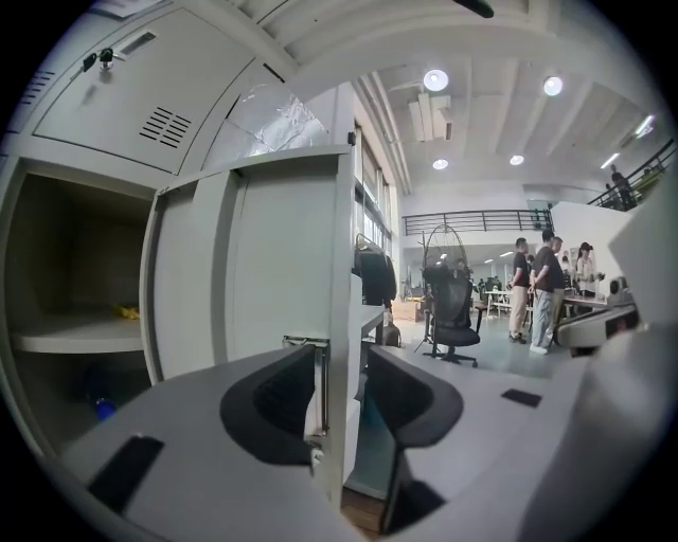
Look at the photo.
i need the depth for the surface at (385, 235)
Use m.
4.33 m
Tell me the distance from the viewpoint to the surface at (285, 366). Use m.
0.08 m
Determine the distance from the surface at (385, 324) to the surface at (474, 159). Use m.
5.79 m
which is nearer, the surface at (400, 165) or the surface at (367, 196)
The surface at (367, 196)
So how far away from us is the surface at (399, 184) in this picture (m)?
5.19 m
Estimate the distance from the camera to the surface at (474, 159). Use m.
3.58 m
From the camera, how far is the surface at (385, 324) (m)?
2.13 m
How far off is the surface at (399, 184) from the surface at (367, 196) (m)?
3.19 m
